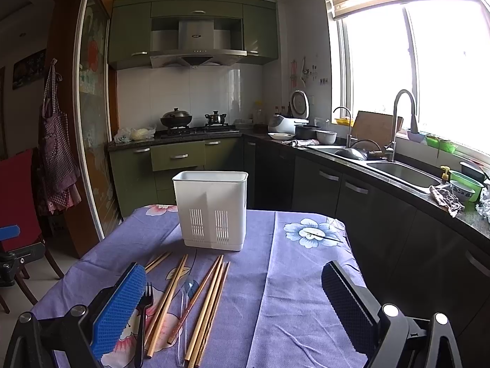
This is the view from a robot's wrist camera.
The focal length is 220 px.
the white slotted utensil holder @ (211, 209) to the black plastic fork @ (143, 322) dist = 244 mm
the white slotted utensil holder @ (211, 209) width, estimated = 141 mm
camera-to-white slotted utensil holder @ (211, 209) distance = 423 mm
